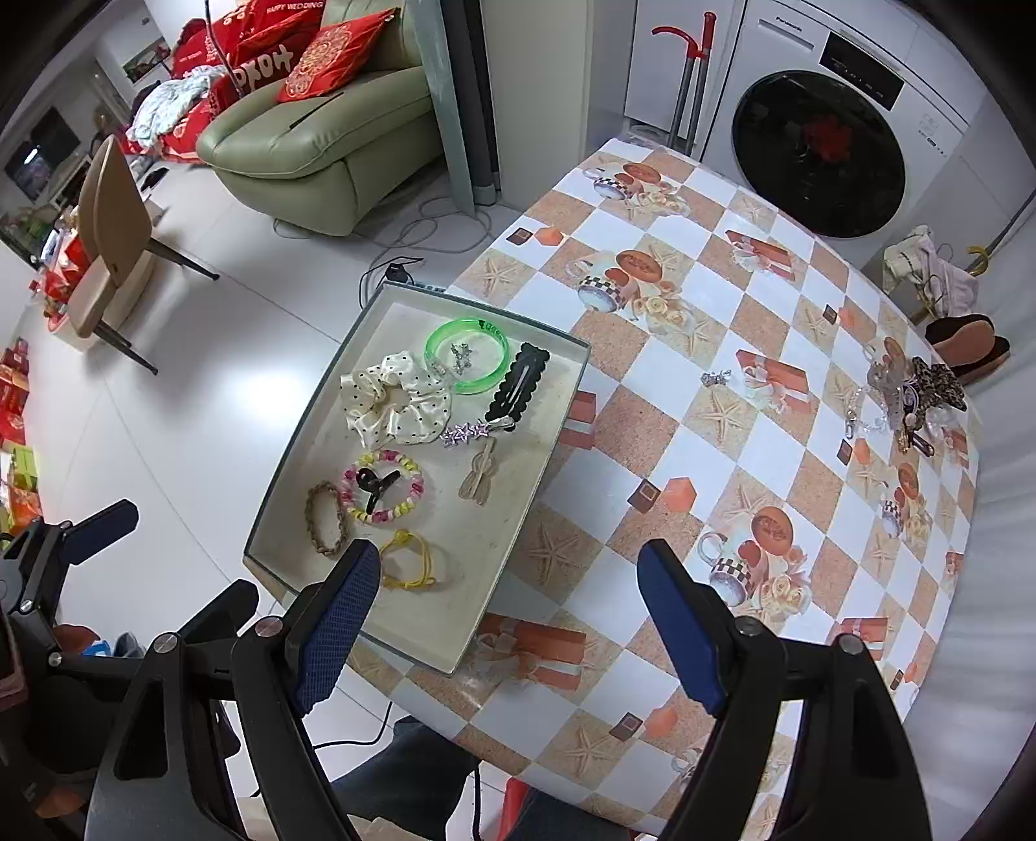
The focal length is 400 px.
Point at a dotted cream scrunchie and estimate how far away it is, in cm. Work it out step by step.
Location: (379, 422)
Edge pixels: (345, 413), (448, 389)
Apparent size = sqrt((448 - 345)**2 + (413 - 389)**2) = 106 px
Physical size ~ 9.1 cm
Depth = focal length * physical size / apparent size = 400 * 9.1 / 106 = 34.3 cm
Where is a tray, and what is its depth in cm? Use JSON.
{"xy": [429, 626], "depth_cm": 29.9}
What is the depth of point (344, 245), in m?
1.13
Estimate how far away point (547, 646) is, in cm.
29.4
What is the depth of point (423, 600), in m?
0.30
